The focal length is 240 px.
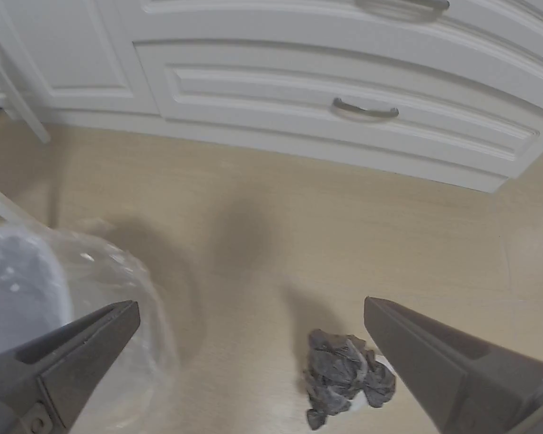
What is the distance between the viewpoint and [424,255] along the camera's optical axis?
432 mm

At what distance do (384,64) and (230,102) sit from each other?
0.266 m

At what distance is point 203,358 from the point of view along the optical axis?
1.142 ft

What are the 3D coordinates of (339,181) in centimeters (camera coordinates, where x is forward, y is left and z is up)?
(50.1, -14.3, 7.1)

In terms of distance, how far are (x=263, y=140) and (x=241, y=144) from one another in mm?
58

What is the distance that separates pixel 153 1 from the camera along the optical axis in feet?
0.788

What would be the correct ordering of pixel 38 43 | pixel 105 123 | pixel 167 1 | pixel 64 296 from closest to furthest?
1. pixel 64 296
2. pixel 167 1
3. pixel 38 43
4. pixel 105 123

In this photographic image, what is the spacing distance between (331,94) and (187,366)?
18.91 inches

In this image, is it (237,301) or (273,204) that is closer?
(237,301)

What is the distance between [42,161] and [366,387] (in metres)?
0.854

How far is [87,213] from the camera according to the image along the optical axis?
0.445 metres

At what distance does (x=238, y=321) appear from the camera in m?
0.377

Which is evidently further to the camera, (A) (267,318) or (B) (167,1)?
(A) (267,318)

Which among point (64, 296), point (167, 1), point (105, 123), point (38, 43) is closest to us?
point (64, 296)

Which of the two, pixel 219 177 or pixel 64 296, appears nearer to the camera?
pixel 64 296

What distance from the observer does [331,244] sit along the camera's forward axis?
440 mm

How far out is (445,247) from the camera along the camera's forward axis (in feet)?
1.437

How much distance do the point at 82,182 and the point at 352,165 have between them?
63.3cm

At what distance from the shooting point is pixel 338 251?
1.426 ft

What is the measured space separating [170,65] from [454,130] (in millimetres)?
511

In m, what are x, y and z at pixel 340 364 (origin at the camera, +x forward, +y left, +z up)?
(0.222, -0.068, -0.144)

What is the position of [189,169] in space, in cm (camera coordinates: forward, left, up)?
(50.7, 17.8, 10.2)

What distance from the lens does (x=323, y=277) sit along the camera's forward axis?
41.2cm
